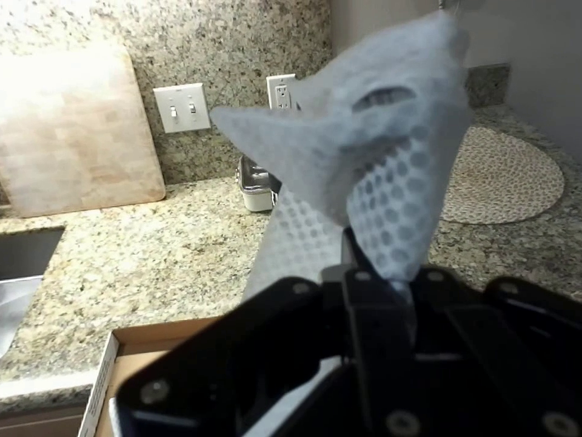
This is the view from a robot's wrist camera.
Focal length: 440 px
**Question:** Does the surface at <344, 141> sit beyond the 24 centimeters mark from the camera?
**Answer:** no

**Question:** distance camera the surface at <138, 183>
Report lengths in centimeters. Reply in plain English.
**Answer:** The surface at <138, 183> lies at roughly 115.4 centimeters from the camera.

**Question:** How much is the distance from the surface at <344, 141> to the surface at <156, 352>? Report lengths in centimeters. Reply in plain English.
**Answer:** Measured point to point, the surface at <344, 141> and the surface at <156, 352> are 72.7 centimeters apart.

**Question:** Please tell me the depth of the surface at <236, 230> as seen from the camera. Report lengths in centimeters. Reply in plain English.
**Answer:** The distance from the camera to the surface at <236, 230> is 103.9 centimeters.

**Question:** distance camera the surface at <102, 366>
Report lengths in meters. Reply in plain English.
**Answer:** The distance between the lens and the surface at <102, 366> is 0.719 meters.

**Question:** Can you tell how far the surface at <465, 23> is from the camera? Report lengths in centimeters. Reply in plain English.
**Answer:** In this image, the depth of the surface at <465, 23> is roughly 106.1 centimeters.

